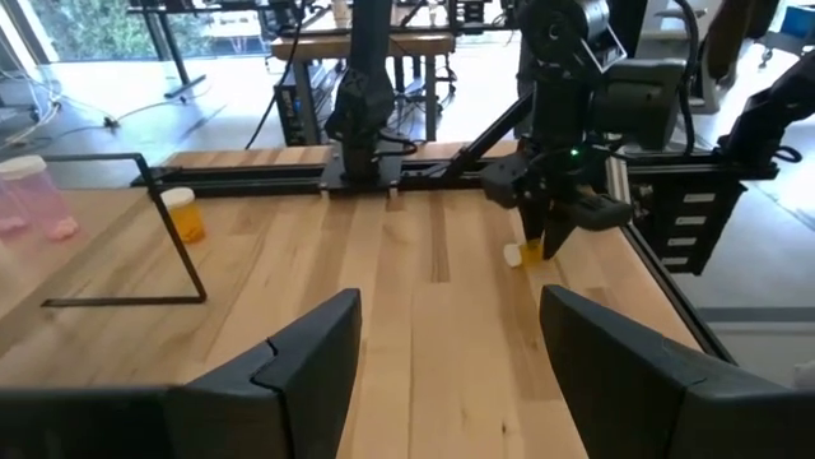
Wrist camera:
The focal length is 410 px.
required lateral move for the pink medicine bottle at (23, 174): Left
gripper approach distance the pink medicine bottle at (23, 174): 18.5 cm
